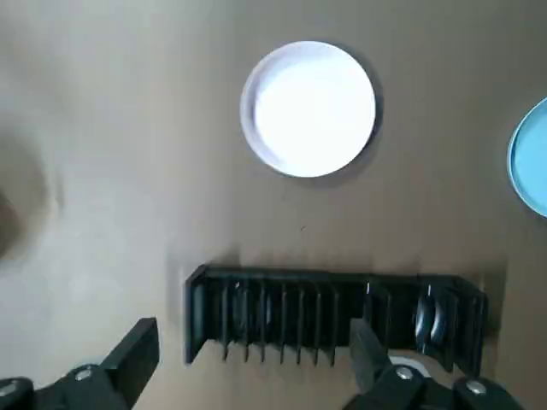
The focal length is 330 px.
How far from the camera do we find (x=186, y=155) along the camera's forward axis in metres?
0.500

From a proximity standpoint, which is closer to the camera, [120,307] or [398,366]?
[398,366]

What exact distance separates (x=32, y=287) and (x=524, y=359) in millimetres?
792

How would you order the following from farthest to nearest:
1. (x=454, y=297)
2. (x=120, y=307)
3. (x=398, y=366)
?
1. (x=120, y=307)
2. (x=454, y=297)
3. (x=398, y=366)

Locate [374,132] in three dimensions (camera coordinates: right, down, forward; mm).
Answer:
(146, -108, 482)

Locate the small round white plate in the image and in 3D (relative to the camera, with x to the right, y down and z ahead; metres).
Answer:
[308,107], at (0.049, -0.145, 0.482)

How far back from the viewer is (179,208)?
510 millimetres

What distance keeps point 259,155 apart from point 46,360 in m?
0.496

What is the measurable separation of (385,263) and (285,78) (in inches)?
12.38

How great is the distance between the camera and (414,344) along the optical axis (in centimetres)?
49.4

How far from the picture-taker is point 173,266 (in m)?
0.522

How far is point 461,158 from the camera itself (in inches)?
18.89

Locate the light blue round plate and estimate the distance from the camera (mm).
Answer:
[531, 158], 474 mm

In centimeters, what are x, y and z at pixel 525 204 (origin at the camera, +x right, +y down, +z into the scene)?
(36.9, -0.3, 48.3)

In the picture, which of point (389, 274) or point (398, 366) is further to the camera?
point (389, 274)

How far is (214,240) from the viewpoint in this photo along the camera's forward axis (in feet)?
1.685

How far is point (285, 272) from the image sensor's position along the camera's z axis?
498 millimetres

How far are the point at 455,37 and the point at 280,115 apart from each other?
0.877 feet

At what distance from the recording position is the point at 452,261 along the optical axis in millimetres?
498
